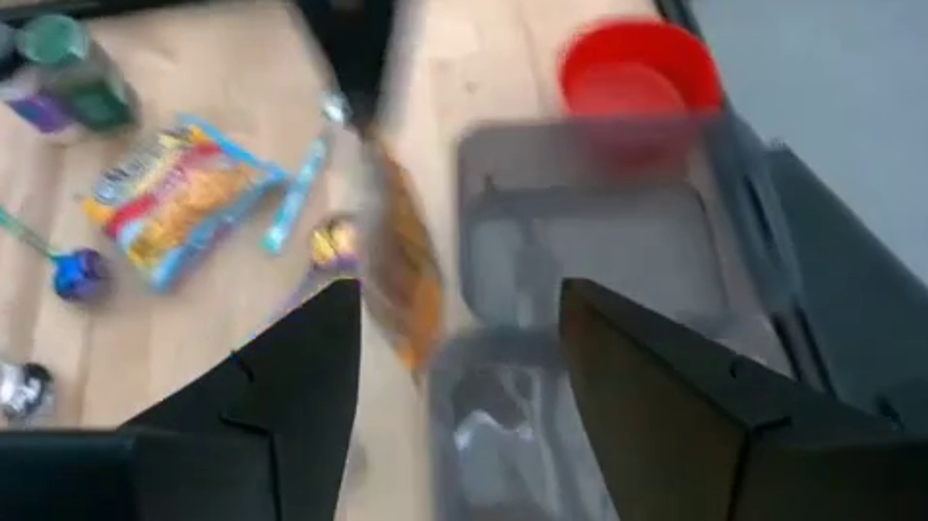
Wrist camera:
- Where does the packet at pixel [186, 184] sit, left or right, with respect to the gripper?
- left
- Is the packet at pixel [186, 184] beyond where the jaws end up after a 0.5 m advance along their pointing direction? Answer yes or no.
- no
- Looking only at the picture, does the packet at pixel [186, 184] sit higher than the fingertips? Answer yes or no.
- yes
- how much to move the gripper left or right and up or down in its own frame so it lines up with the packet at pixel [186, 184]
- 0.169 m to the left and 0.101 m down
